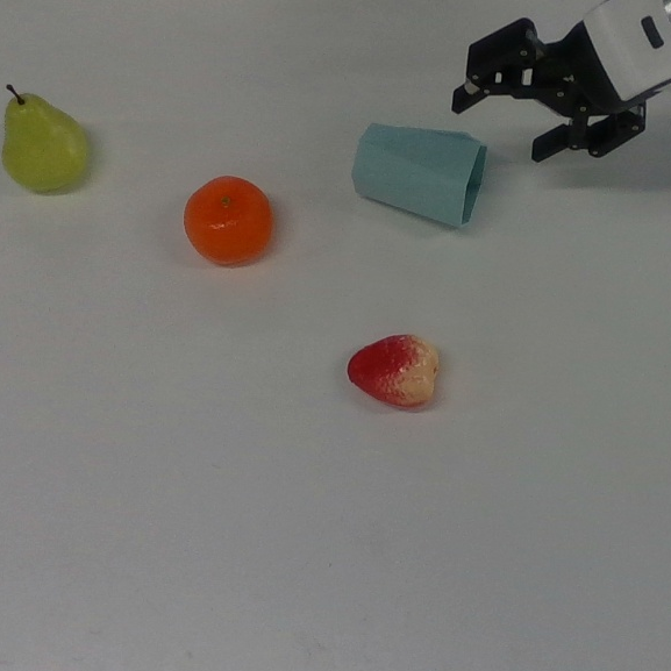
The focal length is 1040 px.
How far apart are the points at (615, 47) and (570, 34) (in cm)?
10.1
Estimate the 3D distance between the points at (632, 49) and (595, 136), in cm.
19.3
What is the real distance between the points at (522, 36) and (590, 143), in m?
0.14
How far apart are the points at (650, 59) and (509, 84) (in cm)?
14.5
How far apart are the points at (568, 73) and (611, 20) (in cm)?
11.0
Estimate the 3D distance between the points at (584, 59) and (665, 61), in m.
0.08
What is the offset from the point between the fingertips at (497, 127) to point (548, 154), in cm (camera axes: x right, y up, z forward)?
4.4, -2.2, 0.6
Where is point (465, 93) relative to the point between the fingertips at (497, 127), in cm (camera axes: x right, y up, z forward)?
-2.8, 1.9, -4.5
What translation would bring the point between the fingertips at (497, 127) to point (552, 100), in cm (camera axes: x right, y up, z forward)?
4.0, 1.1, -5.8
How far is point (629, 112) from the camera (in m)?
0.82
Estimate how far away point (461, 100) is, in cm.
83.4
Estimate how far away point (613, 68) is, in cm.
67.9
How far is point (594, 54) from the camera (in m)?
0.74
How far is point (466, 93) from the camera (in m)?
0.82
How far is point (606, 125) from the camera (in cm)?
86.2
